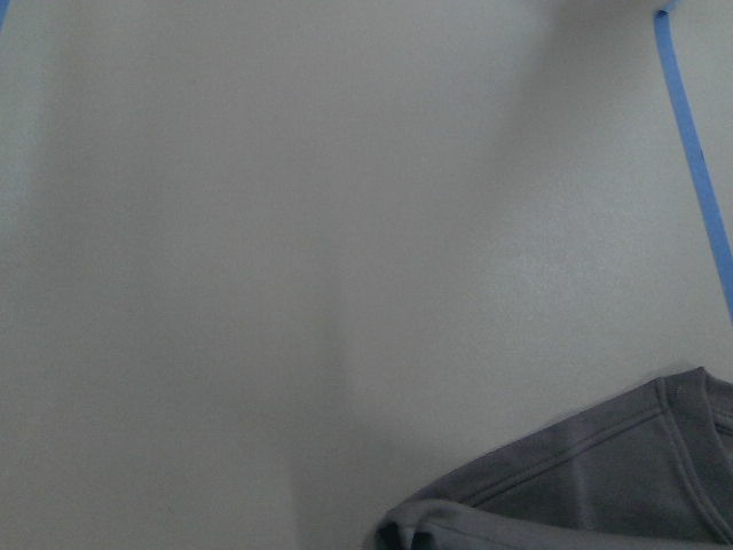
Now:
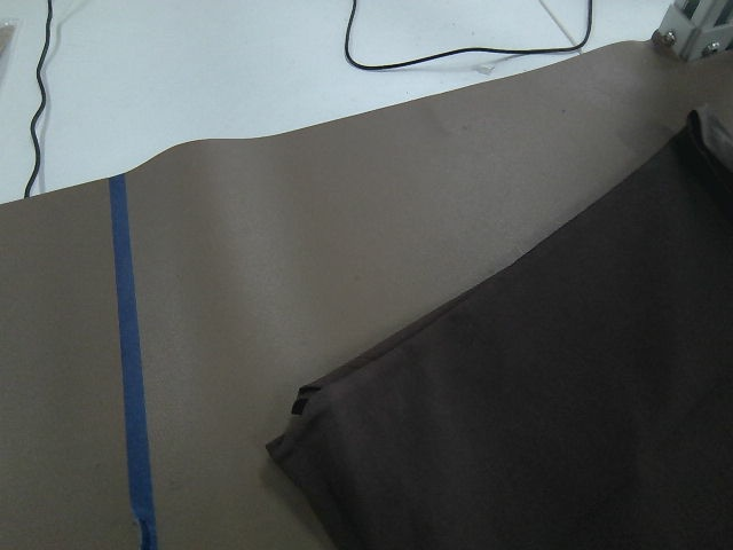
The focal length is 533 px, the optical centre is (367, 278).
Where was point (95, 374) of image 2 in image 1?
out of view
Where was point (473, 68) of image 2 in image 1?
out of view
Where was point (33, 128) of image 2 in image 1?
out of view
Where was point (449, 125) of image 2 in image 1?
out of view
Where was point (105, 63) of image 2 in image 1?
out of view
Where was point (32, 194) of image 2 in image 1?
out of view
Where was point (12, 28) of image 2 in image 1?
out of view
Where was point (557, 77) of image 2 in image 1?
out of view
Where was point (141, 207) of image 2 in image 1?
out of view
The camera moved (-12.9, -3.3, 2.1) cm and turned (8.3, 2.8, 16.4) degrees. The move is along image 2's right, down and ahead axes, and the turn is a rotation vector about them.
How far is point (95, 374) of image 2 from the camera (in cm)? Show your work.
In image 1: out of view, so can't triangulate
Depth by eye: about 26.6 cm
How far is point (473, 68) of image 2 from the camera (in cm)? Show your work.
In image 1: out of view, so can't triangulate
Depth by eye: about 51.9 cm
